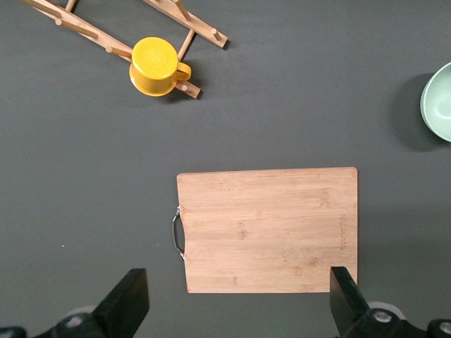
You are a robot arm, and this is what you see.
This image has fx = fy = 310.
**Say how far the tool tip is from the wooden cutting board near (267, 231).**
42.7 cm.

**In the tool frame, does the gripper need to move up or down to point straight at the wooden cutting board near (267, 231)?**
Down.

